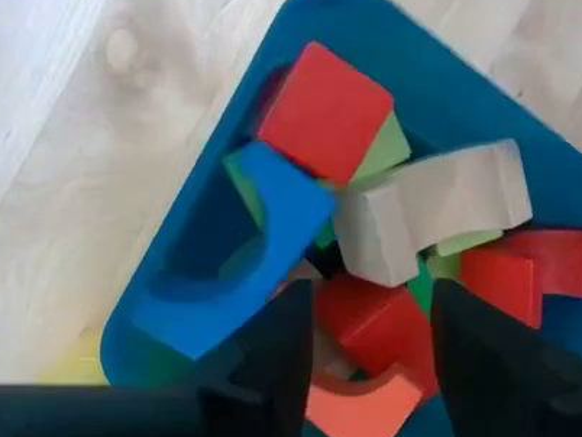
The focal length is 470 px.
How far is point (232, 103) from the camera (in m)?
0.118
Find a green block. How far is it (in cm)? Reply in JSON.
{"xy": [464, 240], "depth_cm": 18.2}
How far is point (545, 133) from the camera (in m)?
0.144
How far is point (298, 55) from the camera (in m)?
0.122
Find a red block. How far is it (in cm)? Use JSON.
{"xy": [326, 117], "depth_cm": 12.6}
